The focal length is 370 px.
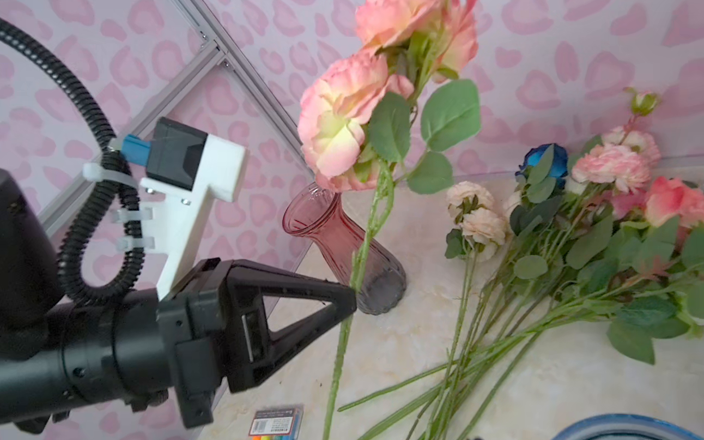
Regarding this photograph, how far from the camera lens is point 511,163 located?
66.2 centimetres

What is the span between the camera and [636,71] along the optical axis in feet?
1.51

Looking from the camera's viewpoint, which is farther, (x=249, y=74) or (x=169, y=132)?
(x=249, y=74)

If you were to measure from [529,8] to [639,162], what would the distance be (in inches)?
8.91

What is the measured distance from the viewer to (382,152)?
0.579ft

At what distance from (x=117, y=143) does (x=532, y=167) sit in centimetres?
49.2

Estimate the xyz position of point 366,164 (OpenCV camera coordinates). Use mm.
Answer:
(8, -26, 194)

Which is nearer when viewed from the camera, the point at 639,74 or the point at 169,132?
the point at 169,132

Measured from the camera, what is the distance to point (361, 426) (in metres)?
0.50

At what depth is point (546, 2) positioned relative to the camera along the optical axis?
1.524 ft

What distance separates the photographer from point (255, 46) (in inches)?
30.64

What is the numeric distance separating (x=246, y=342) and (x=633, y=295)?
0.39m

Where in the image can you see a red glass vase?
[343, 240]

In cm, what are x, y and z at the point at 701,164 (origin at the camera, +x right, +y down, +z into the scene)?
(46.9, -6.8, 47.2)

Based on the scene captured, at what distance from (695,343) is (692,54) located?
30.9 centimetres

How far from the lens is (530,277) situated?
17.81 inches

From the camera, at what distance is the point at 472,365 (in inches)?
17.49

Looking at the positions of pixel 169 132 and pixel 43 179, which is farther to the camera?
pixel 43 179
